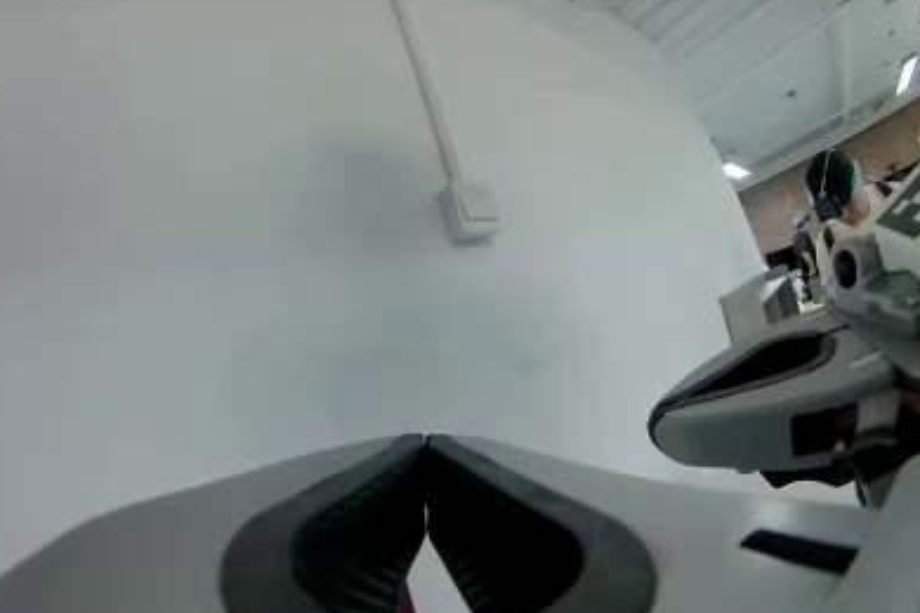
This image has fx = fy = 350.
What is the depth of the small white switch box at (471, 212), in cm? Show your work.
Actual size ≈ 9.2 cm
Edges: (465, 183), (477, 241)
Size in pixels = √((477 - 465)² + (241 - 183)²) = 59 px
Depth = focal length × actual size / size in pixels = 350 × 9.2 / 59 = 54.6 cm
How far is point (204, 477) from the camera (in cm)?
30.7
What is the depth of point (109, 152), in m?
0.352
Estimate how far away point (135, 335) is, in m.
0.319
